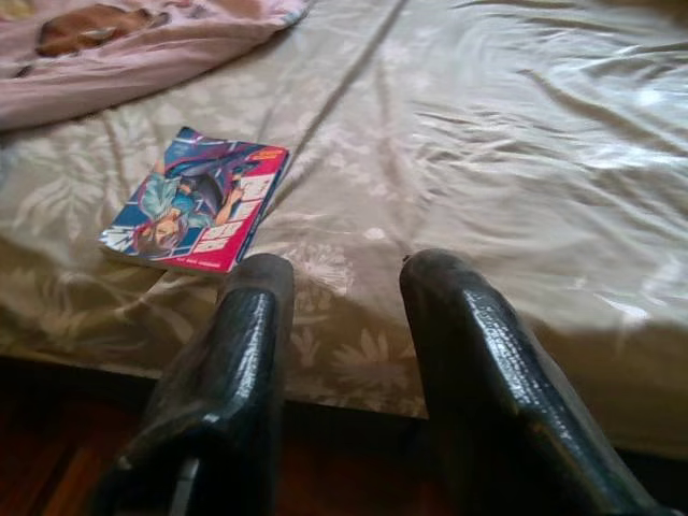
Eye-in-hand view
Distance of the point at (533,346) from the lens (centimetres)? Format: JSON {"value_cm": 6.5}
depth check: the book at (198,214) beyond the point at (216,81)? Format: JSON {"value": false}
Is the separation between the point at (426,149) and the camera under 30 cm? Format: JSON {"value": false}
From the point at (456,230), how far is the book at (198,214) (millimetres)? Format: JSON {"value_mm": 291}
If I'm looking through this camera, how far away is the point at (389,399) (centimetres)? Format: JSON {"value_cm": 49.1}
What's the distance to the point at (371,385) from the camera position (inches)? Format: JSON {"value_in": 18.4}
